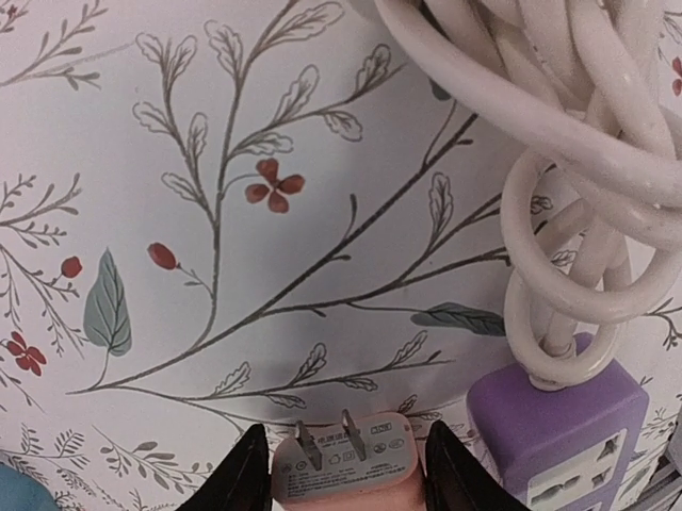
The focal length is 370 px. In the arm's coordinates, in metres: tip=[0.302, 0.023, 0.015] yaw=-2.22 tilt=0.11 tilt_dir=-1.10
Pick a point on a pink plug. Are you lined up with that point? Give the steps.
Pink plug: pixel (343, 461)
Spot straight below the gripper: (347, 440)
Offset right in the picture ≈ -0.001 m
Offset up in the picture ≈ -0.001 m
Picture right, in the arm's axes = (cos(yaw), sin(yaw)) = (cos(-2.22), sin(-2.22)) = (-0.605, -0.797)
Picture up, in the arm's axes = (-sin(yaw), cos(yaw)) = (0.797, -0.605)
Move = offset right × picture right + offset up × picture up = -0.001 × (-0.605, -0.797) + (-0.001) × (0.797, -0.605) = (0.000, 0.001) m
Target = tip + move = (0.302, 0.023) + (0.000, 0.001) = (0.302, 0.024) m
Length of the move = √(0.000² + 0.001²) = 0.001 m
Lined up (within 0.02 m)? 0.001 < 0.02, so yes
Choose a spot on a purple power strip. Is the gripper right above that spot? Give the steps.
Purple power strip: pixel (559, 427)
Spot straight below the gripper: (347, 440)
Offset right in the picture ≈ 0.052 m
Offset up in the picture ≈ 0.016 m
Picture right, in the arm's axes = (cos(yaw), sin(yaw)) = (cos(-2.22), sin(-2.22)) = (-0.605, -0.797)
Picture up, in the arm's axes = (-sin(yaw), cos(yaw)) = (0.797, -0.605)
Move = offset right × picture right + offset up × picture up = 0.052 × (-0.605, -0.797) + 0.016 × (0.797, -0.605) = (-0.019, -0.051) m
Target = tip + move = (0.302, 0.023) + (-0.019, -0.051) = (0.283, -0.028) m
Length of the move = √((-0.019)² + (-0.051)²) = 0.054 m
Lined up (within 0.02 m)? 0.054 ≥ 0.02, so no
